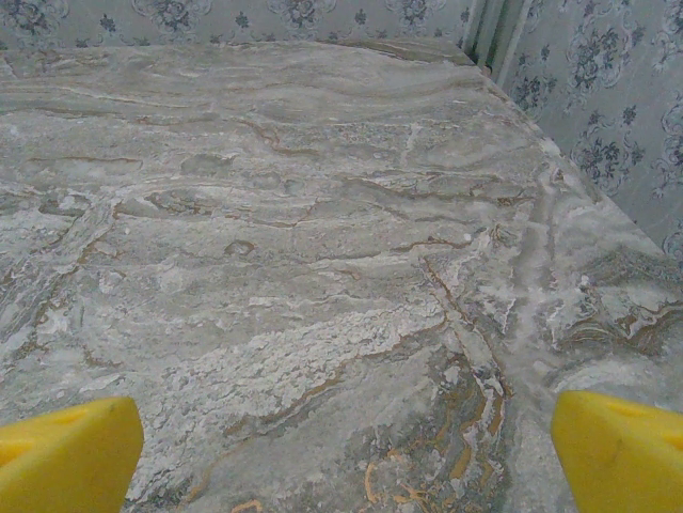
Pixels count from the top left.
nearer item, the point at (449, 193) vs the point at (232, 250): The point at (232, 250).
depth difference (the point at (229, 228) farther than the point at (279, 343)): 45 millimeters.
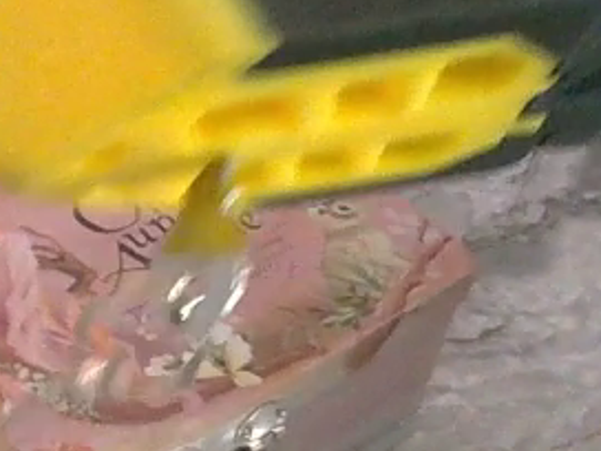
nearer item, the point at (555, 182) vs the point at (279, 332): The point at (279, 332).
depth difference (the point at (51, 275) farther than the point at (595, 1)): 228 millimeters.
